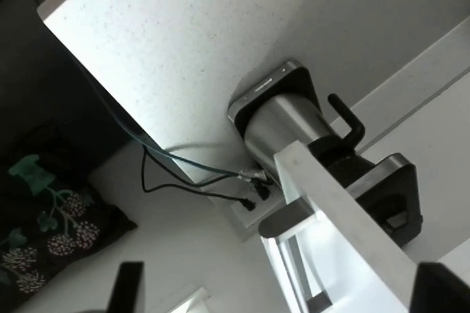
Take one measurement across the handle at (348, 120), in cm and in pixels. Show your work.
Actual span ≈ 9.3 cm
Opposite edges: (341, 99), (357, 145)
Apparent span = √((357 - 341)² + (145 - 99)²) = 49 px
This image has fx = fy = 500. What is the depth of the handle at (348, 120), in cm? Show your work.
Depth = focal length × actual span / apparent span = 500 × 9.3 / 49 = 94.9 cm
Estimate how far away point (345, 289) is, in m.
0.355
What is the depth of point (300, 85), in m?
0.959
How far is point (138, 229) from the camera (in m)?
1.322
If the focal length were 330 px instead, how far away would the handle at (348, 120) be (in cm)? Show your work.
Depth = focal length × actual span / apparent span = 330 × 9.3 / 49 = 62.6 cm
